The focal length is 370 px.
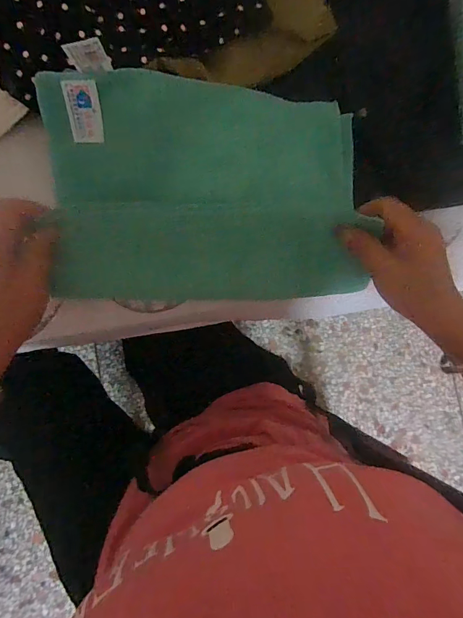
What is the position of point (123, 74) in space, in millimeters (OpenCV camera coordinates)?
(-94, -204, 318)

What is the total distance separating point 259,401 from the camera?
1.494 ft

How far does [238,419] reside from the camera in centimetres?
43.2

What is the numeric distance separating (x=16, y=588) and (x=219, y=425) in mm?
799

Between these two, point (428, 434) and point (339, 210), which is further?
point (428, 434)

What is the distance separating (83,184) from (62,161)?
26 millimetres

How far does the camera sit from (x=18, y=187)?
383 mm

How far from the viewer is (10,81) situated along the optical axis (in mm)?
327

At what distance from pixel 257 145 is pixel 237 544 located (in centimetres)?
34.2

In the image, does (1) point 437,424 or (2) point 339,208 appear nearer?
(2) point 339,208

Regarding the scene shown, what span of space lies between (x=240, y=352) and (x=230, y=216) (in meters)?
0.27

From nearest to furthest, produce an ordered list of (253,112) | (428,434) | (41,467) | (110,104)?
(110,104) < (253,112) < (41,467) < (428,434)

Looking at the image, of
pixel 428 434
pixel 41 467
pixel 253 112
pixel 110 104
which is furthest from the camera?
pixel 428 434

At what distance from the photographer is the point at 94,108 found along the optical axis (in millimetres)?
327

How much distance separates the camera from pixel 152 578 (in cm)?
20.5

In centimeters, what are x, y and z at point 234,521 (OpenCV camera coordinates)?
(0.2, 12.5, 21.9)

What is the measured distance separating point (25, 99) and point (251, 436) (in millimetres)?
397

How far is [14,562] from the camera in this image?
84.3 cm

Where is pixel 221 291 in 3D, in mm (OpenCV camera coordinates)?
(-11, -19, 407)

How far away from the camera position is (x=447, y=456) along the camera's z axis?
38.66 inches

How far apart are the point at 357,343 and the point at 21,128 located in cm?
86.8

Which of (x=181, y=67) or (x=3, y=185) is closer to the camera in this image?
(x=181, y=67)

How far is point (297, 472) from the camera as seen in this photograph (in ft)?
0.77
